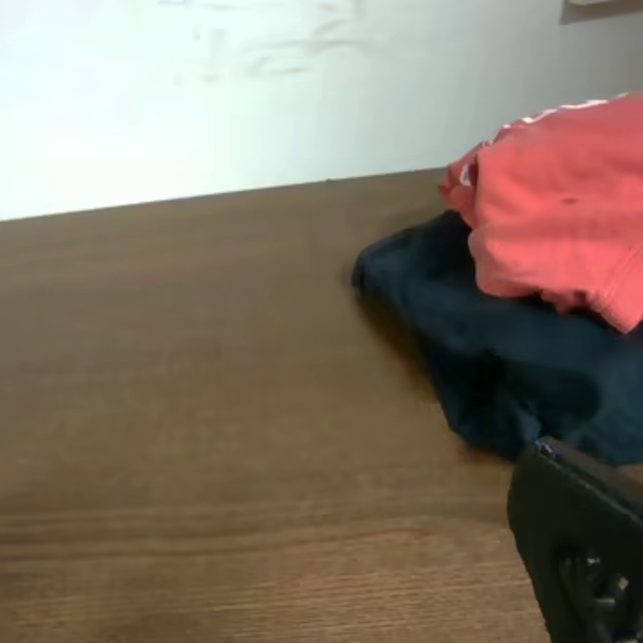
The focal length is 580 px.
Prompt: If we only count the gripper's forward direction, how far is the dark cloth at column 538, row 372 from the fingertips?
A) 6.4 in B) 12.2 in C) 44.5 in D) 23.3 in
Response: A

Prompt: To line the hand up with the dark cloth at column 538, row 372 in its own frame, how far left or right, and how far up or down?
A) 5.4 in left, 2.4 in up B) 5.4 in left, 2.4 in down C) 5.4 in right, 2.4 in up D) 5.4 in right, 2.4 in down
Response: D

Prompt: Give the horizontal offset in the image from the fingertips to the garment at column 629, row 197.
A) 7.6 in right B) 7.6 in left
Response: A

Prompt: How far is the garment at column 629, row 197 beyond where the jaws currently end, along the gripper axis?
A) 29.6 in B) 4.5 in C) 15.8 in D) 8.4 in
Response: D

